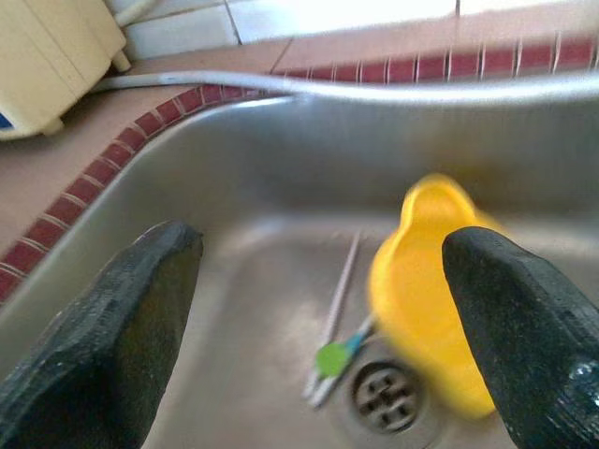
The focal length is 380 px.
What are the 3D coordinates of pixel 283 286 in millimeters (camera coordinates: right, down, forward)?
(-15, 62, 347)

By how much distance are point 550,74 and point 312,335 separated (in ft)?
0.80

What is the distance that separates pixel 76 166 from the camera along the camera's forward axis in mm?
282

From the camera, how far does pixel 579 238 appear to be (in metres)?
0.27

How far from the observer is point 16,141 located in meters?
0.34

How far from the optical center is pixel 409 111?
9.56 inches

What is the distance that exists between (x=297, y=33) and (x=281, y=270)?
0.21 m

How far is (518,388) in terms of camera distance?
69mm

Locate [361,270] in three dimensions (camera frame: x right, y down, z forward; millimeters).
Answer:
(55, 46, 333)

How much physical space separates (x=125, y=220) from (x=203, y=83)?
0.423 ft

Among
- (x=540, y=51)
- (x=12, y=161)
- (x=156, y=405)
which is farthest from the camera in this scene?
(x=12, y=161)

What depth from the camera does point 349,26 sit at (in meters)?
0.31

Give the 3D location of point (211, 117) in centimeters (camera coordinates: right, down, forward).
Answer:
(-7.1, -8.2, 30.3)

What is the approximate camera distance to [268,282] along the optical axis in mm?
352

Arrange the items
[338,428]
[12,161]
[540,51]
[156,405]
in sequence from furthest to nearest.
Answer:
1. [12,161]
2. [338,428]
3. [540,51]
4. [156,405]

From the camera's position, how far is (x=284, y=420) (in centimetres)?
27.7

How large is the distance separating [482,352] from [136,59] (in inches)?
16.86

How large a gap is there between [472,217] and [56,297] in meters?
0.28

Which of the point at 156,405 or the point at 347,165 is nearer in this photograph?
the point at 156,405

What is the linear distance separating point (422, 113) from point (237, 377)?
0.24 m

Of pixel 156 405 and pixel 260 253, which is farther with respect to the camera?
pixel 260 253

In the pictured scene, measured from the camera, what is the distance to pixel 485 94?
22.1 cm

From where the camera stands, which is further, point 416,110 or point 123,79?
point 123,79
